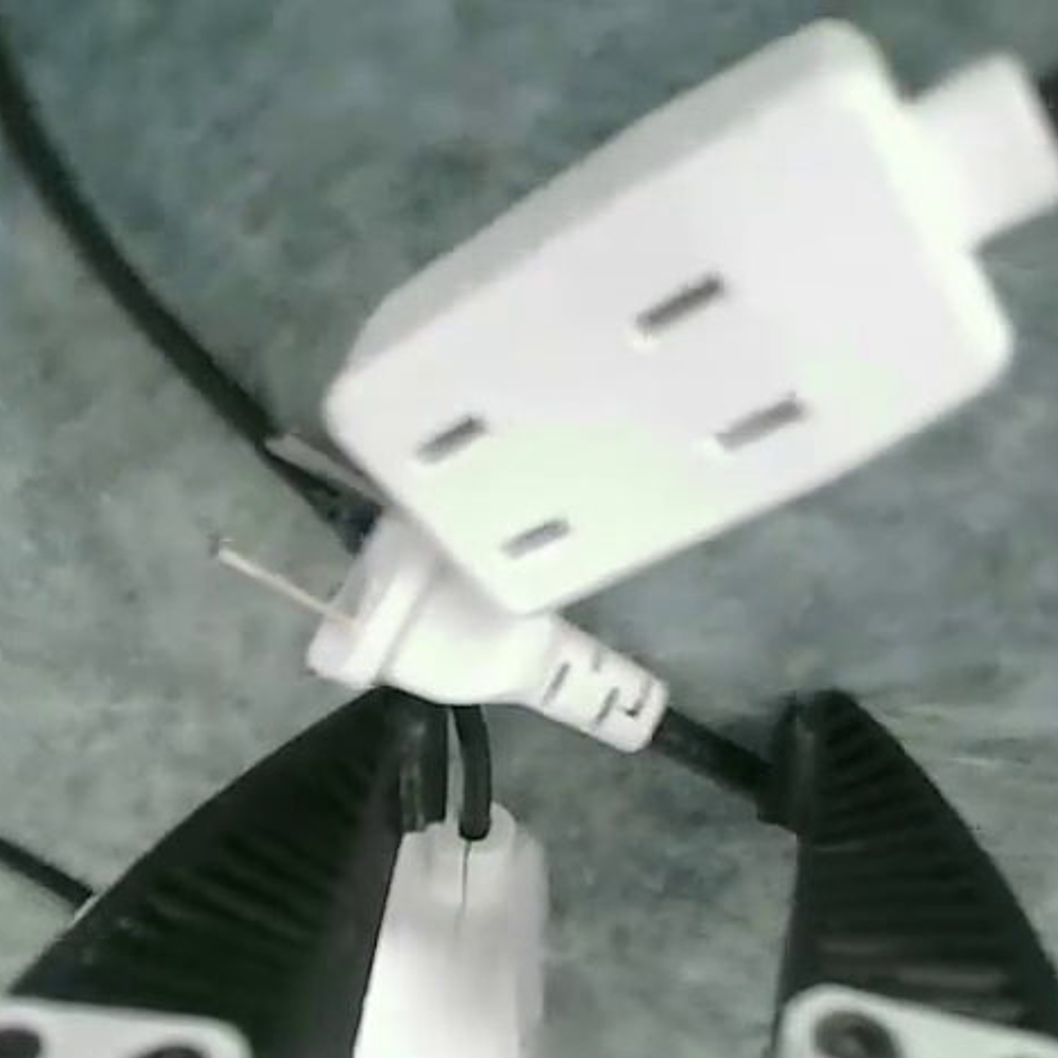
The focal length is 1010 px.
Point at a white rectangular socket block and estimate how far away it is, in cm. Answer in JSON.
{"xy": [745, 298], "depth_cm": 7.0}
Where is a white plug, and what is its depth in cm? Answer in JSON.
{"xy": [413, 630], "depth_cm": 10.0}
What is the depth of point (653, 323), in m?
0.072
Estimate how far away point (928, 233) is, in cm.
6.6
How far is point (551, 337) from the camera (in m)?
0.074
